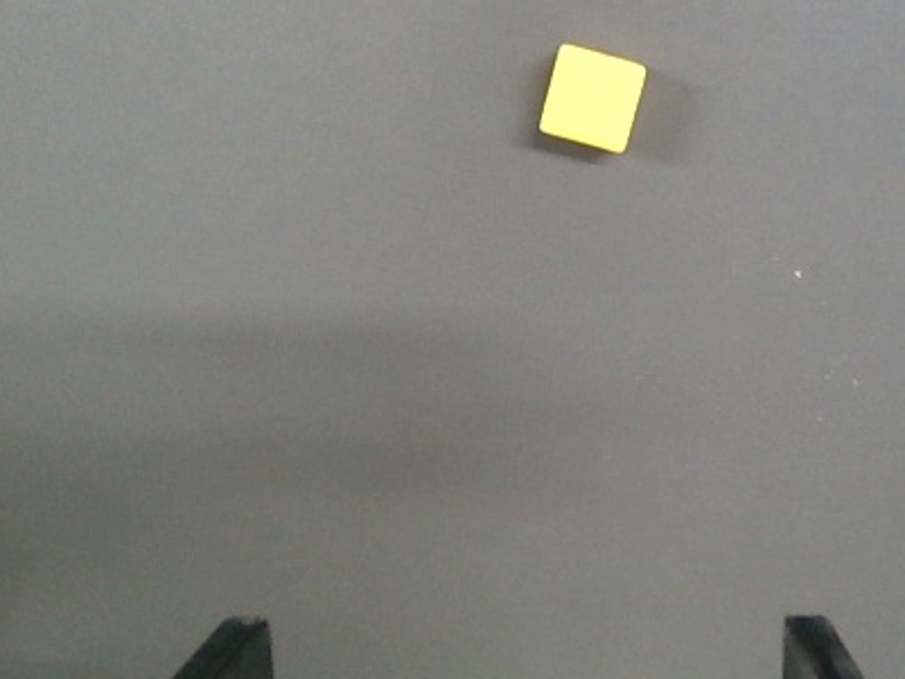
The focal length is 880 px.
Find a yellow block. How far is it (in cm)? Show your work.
Pixel: (594, 89)
Endpoints: (580, 143), (604, 54)
Span in pixels = √((604 − 580)² + (143 − 54)²) = 92 px
True span ≈ 5.0 cm
Distance = focal length × true span ÷ span in pixels = 880 × 5.0 ÷ 92 = 47.8 cm
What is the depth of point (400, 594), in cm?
64.4
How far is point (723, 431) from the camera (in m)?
0.595
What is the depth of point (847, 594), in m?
0.625
